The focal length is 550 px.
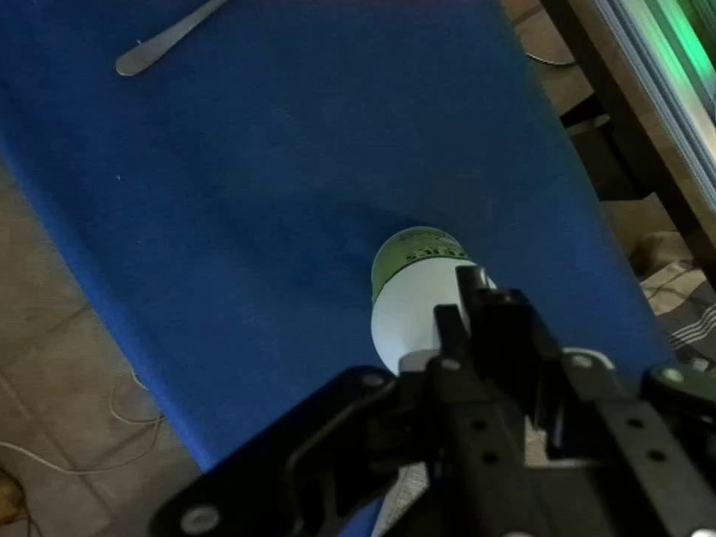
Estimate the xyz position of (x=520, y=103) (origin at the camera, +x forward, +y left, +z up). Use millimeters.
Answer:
(374, -113, 115)

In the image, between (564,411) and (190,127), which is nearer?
(564,411)

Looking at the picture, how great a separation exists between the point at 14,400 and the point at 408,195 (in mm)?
1203

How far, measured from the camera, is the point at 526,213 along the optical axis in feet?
1.263

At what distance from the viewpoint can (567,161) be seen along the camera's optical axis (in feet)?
1.251

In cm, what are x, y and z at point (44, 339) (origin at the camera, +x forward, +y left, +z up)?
(122.1, 67.4, -15.4)

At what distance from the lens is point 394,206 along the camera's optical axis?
14.90 inches

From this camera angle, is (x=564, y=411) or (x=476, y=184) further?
(x=476, y=184)

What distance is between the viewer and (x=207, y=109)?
0.364 metres

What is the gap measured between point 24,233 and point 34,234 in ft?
0.069

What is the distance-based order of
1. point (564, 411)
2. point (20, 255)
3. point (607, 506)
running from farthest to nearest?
point (20, 255) → point (564, 411) → point (607, 506)

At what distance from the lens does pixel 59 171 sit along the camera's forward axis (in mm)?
360

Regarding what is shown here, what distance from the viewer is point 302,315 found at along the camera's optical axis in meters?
0.382

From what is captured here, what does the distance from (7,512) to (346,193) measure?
121.5 centimetres

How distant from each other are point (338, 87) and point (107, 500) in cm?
123.0

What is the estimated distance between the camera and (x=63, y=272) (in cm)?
120.9

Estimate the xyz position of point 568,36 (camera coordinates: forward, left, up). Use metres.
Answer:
(0.526, -0.206, 0.227)

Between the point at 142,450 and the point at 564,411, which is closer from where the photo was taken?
the point at 564,411

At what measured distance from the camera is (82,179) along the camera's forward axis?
0.362 meters

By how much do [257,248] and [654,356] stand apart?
307 mm

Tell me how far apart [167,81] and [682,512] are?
0.367 meters

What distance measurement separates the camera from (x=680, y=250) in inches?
41.41

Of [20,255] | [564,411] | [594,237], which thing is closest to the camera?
[564,411]
